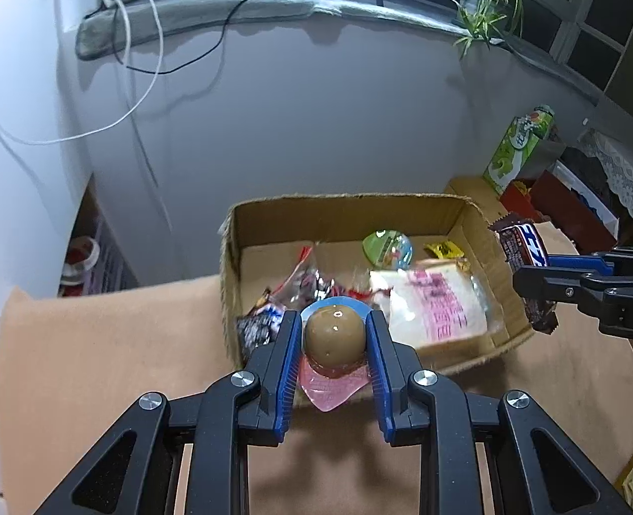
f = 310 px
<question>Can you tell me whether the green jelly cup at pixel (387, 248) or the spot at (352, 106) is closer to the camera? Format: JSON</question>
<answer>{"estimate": "green jelly cup at pixel (387, 248)"}</answer>
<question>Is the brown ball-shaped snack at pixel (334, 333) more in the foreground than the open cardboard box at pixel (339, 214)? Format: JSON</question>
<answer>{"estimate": true}</answer>
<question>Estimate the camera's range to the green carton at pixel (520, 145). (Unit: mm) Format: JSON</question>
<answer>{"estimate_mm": 716}</answer>
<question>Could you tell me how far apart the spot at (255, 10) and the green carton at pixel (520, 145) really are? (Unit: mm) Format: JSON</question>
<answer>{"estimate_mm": 784}</answer>
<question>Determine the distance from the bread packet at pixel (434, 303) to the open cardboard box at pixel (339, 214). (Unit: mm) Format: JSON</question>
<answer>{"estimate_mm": 122}</answer>
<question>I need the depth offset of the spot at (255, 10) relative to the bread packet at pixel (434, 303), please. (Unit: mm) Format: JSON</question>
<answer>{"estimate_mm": 137}</answer>
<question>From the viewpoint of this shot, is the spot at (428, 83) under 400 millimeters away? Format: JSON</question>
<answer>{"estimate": false}</answer>
